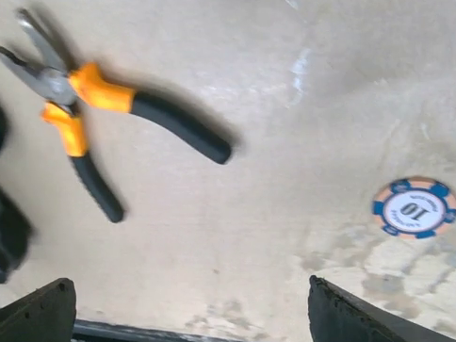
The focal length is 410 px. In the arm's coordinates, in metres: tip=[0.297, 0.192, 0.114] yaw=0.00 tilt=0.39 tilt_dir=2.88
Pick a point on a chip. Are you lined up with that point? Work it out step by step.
Chip: pixel (415, 203)
Going straight down, the gripper lands at: (261, 149)
Offset right in the image: about 0.083 m
Offset up in the image: about -0.014 m
Image right, in the arm's axes = (cos(yaw), sin(yaw)) = (cos(0.00), sin(0.00)) = (1.000, 0.000)
Image up, in the arm's axes = (-sin(yaw), cos(yaw)) = (0.000, 1.000)
Move = offset right * image right + offset up * image up = 0.083 * (1.000, 0.000) + (-0.014) * (0.000, 1.000) = (0.083, -0.014) m
Target = tip + move = (0.297, 0.192) + (0.083, -0.014) = (0.380, 0.178) m
Distance to move = sqrt(0.083^2 + (-0.014)^2) = 0.084 m
Lined up (within 0.02 m)? 0.084 >= 0.02, so no
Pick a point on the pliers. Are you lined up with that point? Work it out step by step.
Pliers: pixel (61, 85)
Going straight down, the gripper lands at: (261, 149)
Offset right in the image: about -0.111 m
Offset up in the image: about 0.025 m
Image right, in the arm's axes = (cos(yaw), sin(yaw)) = (cos(0.00), sin(0.00)) = (1.000, 0.000)
Image up, in the arm's axes = (-sin(yaw), cos(yaw)) = (0.000, 1.000)
Move = offset right * image right + offset up * image up = -0.111 * (1.000, 0.000) + 0.025 * (0.000, 1.000) = (-0.111, 0.025) m
Target = tip + move = (0.297, 0.192) + (-0.111, 0.025) = (0.186, 0.217) m
Distance to move = sqrt((-0.111)^2 + 0.025^2) = 0.114 m
Lined up (within 0.02 m)? 0.114 >= 0.02, so no
